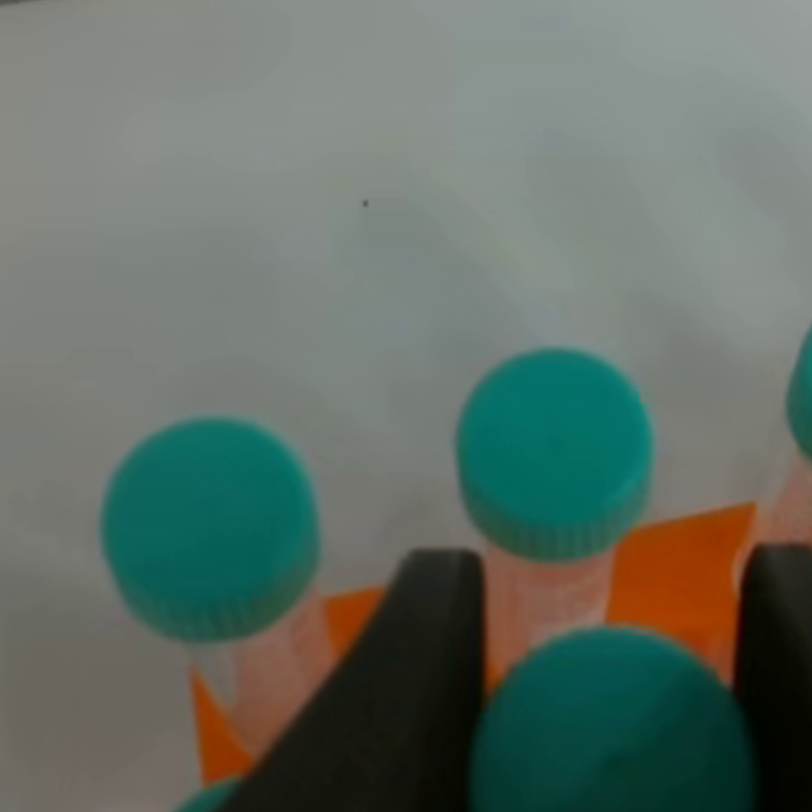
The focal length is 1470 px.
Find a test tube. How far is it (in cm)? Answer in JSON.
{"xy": [614, 762], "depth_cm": 10.0}
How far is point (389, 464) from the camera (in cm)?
27.3
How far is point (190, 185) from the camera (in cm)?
30.3
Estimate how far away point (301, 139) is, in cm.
31.1
